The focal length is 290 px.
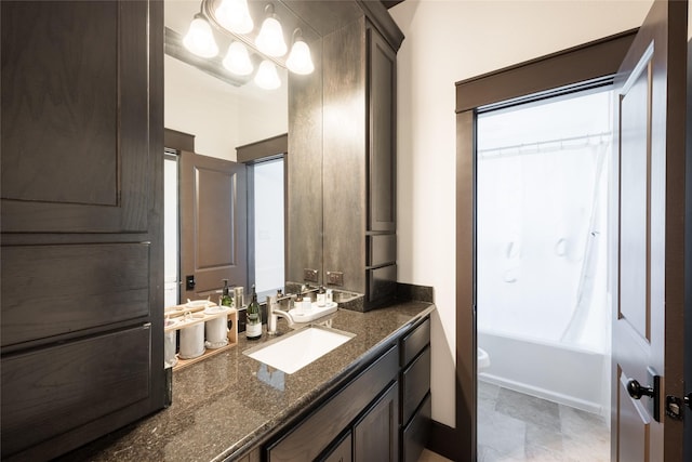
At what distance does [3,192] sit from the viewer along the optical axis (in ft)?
1.66

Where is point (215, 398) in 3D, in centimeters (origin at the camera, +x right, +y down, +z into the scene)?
(-37, 47, 81)

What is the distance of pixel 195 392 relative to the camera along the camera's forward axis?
0.84 meters

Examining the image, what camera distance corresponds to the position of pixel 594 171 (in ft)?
7.87

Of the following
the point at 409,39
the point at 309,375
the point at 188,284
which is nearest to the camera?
the point at 309,375

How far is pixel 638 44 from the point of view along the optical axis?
99 centimetres

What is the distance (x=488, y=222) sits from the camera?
9.27ft

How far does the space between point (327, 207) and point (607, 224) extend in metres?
2.27

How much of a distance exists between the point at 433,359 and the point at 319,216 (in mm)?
1153

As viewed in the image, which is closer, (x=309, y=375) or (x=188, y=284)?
(x=309, y=375)

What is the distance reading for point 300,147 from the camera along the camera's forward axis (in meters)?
1.71

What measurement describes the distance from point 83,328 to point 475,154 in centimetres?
180

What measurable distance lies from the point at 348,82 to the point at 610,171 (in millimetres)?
2187

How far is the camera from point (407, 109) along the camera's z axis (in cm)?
189

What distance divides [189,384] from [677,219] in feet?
4.62

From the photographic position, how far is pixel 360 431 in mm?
1089

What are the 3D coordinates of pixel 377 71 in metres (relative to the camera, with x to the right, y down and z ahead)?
(0.19, -0.96, 1.73)

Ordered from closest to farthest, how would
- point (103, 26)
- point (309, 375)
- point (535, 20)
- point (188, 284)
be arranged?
point (103, 26)
point (309, 375)
point (188, 284)
point (535, 20)

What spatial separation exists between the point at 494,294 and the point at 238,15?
2856 millimetres

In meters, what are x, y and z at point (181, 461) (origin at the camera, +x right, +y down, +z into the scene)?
(-0.34, 0.47, 0.58)

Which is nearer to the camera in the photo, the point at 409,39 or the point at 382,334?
the point at 382,334

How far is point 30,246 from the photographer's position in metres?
0.54

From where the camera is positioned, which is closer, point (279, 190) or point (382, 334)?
point (382, 334)
